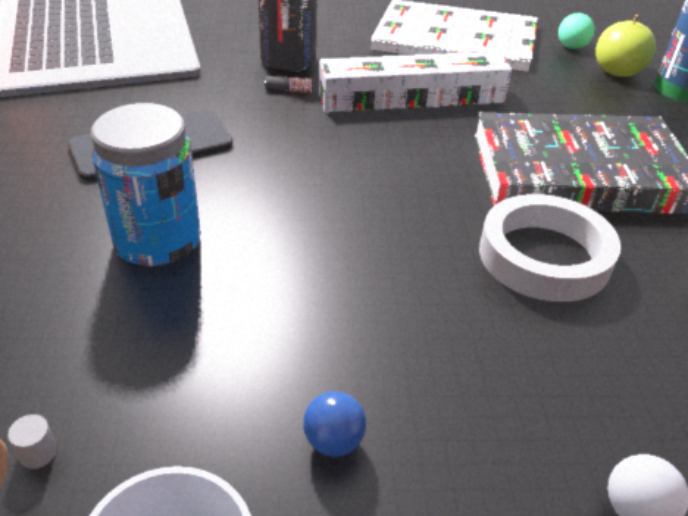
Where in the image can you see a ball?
(334, 424)

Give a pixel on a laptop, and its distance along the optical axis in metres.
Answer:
[49,16], 0.850 metres

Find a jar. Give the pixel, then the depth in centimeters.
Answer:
[147, 183], 48.0 centimeters

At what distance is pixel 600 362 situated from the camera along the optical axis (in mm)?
484

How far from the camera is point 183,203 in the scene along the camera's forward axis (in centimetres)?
51.0

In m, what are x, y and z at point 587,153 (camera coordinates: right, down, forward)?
(0.217, -0.093, 0.637)

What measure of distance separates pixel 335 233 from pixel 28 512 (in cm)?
30.8

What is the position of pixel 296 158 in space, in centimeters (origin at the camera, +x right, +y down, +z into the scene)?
(-4.6, -9.4, 65.9)

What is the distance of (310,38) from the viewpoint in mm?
772

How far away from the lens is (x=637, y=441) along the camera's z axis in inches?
17.17

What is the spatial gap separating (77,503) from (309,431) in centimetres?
13.7

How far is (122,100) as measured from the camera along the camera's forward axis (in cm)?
72.8

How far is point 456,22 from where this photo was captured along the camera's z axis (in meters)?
0.88

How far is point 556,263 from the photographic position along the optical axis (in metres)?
0.56

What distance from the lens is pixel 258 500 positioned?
39.2cm

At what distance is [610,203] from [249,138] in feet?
1.10
